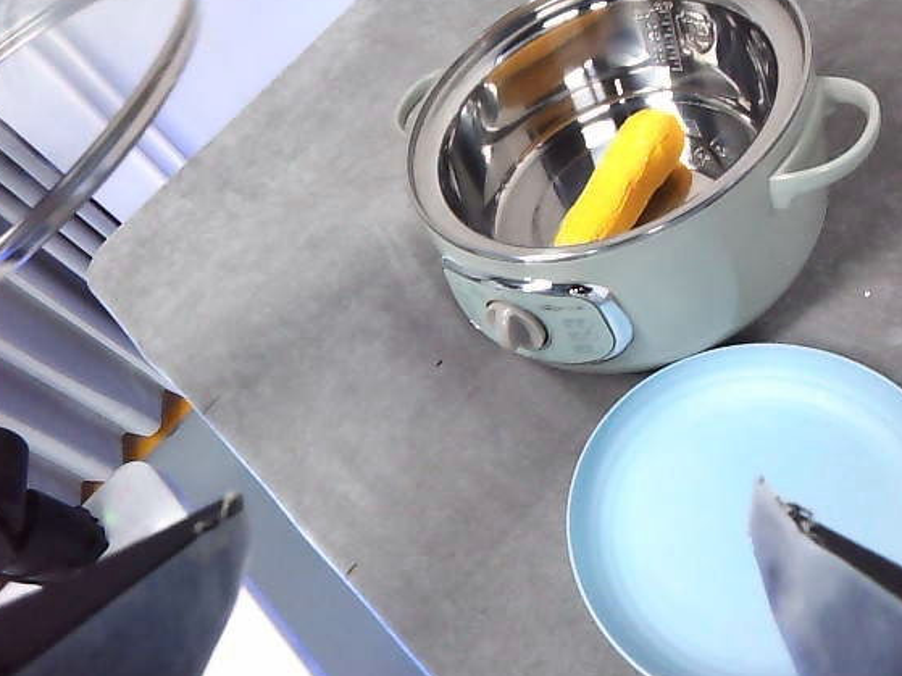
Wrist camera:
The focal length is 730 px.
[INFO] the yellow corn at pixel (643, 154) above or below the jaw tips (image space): Above.
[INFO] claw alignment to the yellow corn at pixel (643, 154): Right 3.4 inches and up 1.4 inches.
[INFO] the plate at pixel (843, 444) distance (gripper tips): 12.7 inches.
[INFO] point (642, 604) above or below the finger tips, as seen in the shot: Below.
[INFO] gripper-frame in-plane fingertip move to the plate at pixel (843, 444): Right 7.3 inches and down 4.3 inches.
